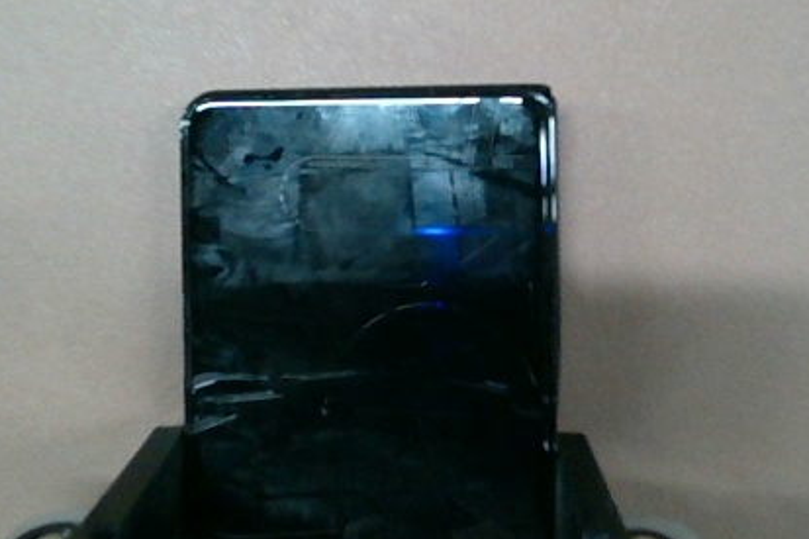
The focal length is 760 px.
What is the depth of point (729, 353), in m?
0.154
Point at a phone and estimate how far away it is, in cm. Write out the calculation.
Position in the image: (371, 228)
Edges: (186, 373), (557, 368)
Size in the image = sqrt((557 - 186)^2 + (373 - 368)^2) = 371 px
Physical size ≈ 6.7 cm
Distance = focal length * physical size / size in the image = 760 * 6.7 / 371 = 13.7 cm
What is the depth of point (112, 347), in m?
0.159
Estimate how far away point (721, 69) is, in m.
0.154
